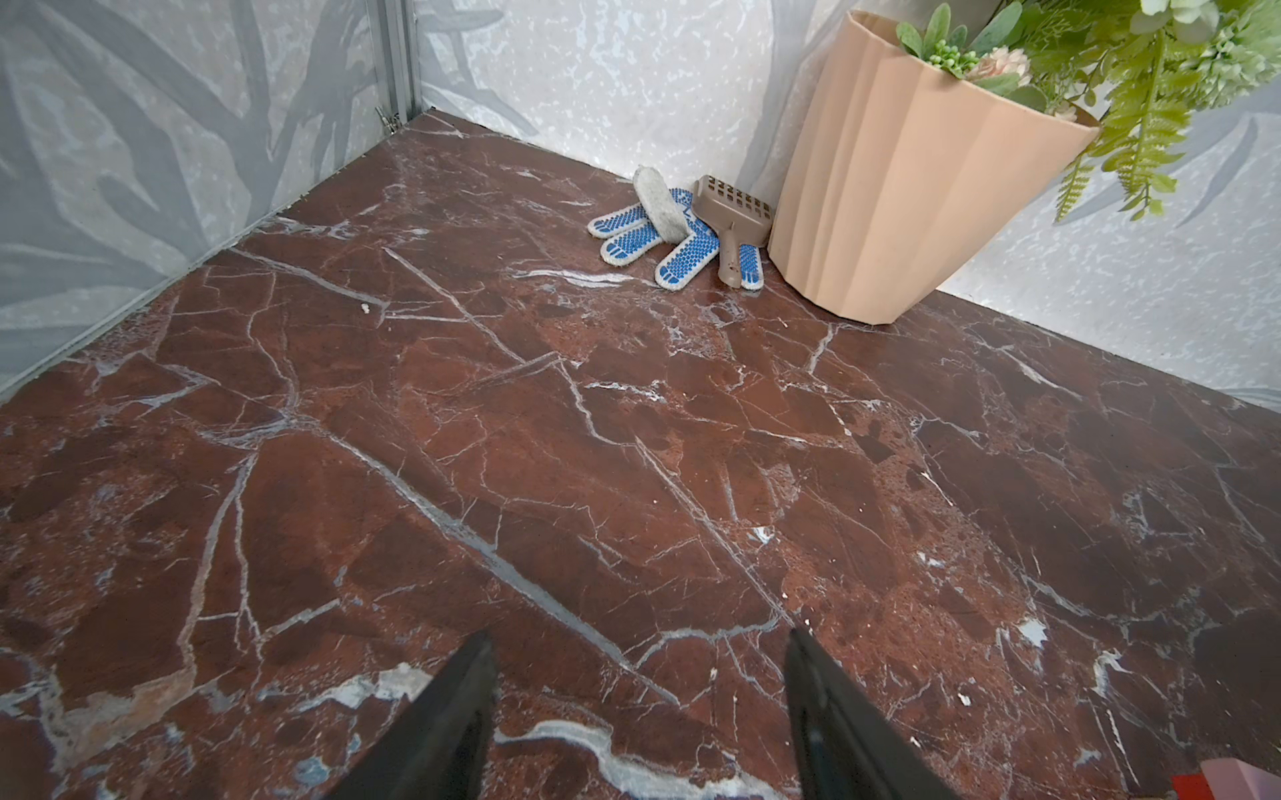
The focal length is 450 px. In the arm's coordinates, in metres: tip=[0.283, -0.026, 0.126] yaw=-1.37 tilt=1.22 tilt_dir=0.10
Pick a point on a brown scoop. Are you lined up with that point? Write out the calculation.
Brown scoop: pixel (736, 215)
Going straight down, the gripper lands at: (556, 744)
Offset right in the image ≈ 0.129 m
Offset up in the image ≈ 0.401 m
Image right, in the arm's axes = (cos(yaw), sin(yaw)) = (cos(-1.37), sin(-1.37)) = (0.199, -0.980)
Image up, in the arm's axes = (-sin(yaw), cos(yaw)) = (0.980, 0.199)
Move = offset right × image right + offset up × image up = 0.129 × (0.199, -0.980) + 0.401 × (0.980, 0.199) = (0.419, -0.047) m
Target = tip + move = (0.283, -0.026) + (0.419, -0.047) = (0.702, -0.073) m
Length of the move = √(0.419² + (-0.047)²) = 0.422 m
Lined up (within 0.02 m)? 0.422 ≥ 0.02, so no
